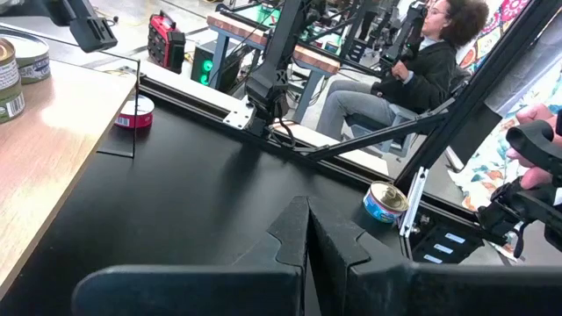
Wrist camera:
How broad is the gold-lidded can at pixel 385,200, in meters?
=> 0.083 m
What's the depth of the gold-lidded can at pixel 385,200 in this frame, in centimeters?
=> 59.2 cm
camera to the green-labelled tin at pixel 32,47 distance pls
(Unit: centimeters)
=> 35.0 cm
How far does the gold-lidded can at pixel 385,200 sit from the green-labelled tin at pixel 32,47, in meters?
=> 0.620 m
